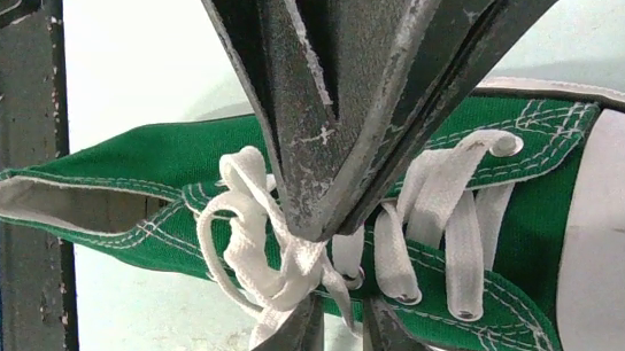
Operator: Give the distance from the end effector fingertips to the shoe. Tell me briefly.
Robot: About 6.9 centimetres straight-line.
